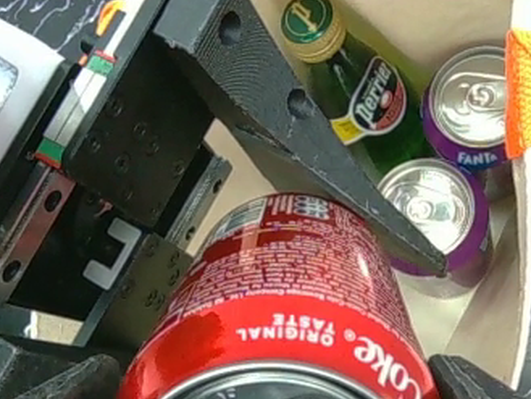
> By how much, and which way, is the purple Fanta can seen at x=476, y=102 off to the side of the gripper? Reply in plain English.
The left/right displacement of the purple Fanta can seen at x=476, y=102 relative to the tool tip is 0.099 m to the right.
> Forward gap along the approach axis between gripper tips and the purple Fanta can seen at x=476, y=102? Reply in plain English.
For the fingertips to be even with the purple Fanta can seen at x=476, y=102, the arm must advance 0.201 m.
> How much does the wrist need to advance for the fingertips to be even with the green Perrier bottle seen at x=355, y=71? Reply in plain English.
To be level with the green Perrier bottle seen at x=355, y=71, the gripper must still advance 0.201 m.
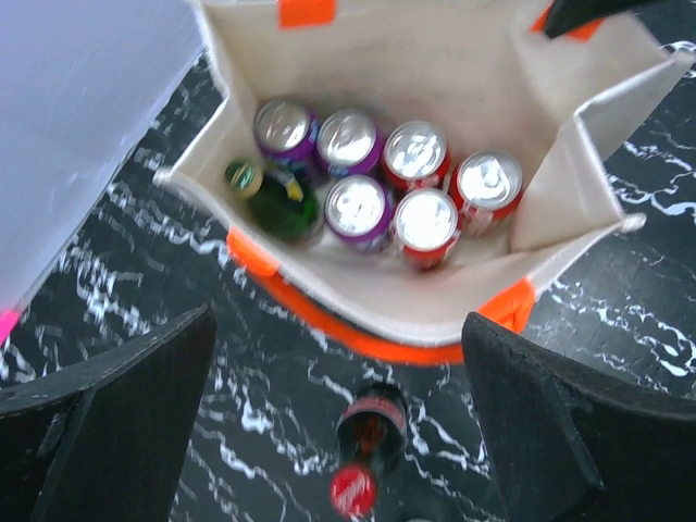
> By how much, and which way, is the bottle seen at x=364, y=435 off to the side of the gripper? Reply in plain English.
The left/right displacement of the bottle seen at x=364, y=435 relative to the tool tip is 0.020 m to the right.
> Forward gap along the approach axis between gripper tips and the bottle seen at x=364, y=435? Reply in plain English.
For the fingertips to be even with the bottle seen at x=364, y=435, the arm must advance 0.024 m.
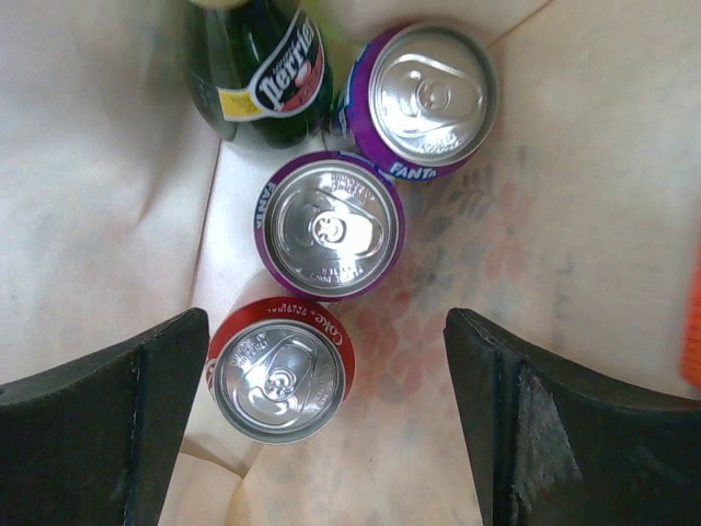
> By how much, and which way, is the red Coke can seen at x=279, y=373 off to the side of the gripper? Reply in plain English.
The left/right displacement of the red Coke can seen at x=279, y=373 relative to the tool tip is 0.021 m to the left.
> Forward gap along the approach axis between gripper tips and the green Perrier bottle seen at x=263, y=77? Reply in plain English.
For the fingertips to be even with the green Perrier bottle seen at x=263, y=77, the arm must advance 0.066 m.
